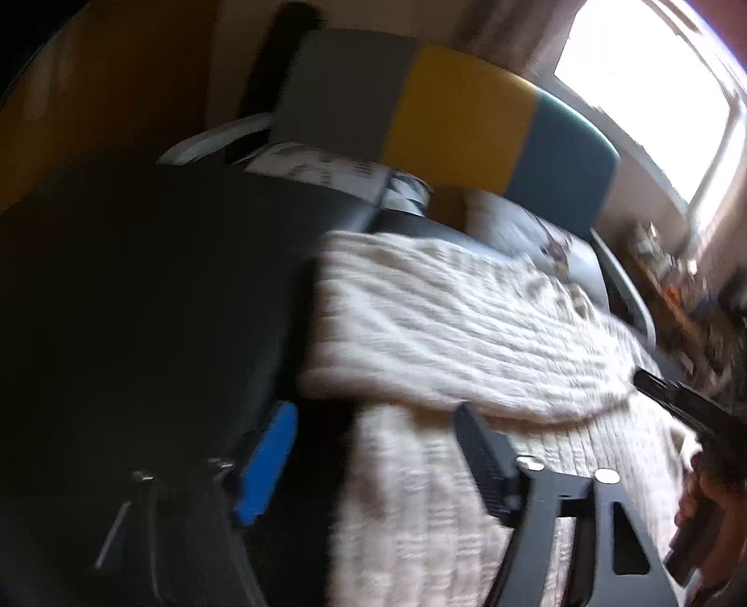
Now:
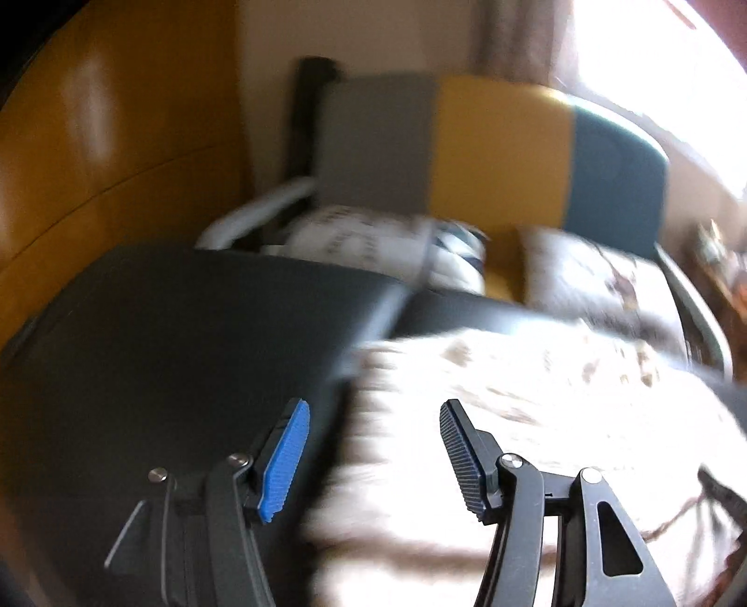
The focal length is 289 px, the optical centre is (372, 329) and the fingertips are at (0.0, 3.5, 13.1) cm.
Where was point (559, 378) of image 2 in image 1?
[510, 289]
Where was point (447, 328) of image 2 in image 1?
[417, 234]
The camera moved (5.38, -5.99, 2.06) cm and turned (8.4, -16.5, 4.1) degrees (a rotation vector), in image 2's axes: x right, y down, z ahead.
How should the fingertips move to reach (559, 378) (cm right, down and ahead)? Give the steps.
In image 1: (510, 289)
Lens distortion: too large to triangulate
Estimated depth ~ 20.4 cm
Right of the camera ~ 15.7 cm
Down from the camera ~ 4.2 cm
Offset = (right, down, depth) - fingertips = (15.7, 4.2, 20.4) - (0.0, 3.5, 13.1) = (15.7, 0.7, 7.3) cm
Between the fingers? no
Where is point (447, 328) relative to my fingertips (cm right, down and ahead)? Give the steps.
In image 1: (417, 234)
Lens distortion: too large to triangulate
Estimated depth ~ 27.7 cm
Right of the camera = (x - centre x) * depth / focal length = (447 - 372) * 27.7 / 289 = 7.2 cm
Down from the camera = (y - centre y) * depth / focal length = (328 - 329) * 27.7 / 289 = -0.1 cm
Offset = (right, down, depth) - fingertips = (7.2, -0.1, 27.7) - (0.0, 3.5, 13.1) = (7.2, -3.6, 14.6) cm
Between the fingers? no
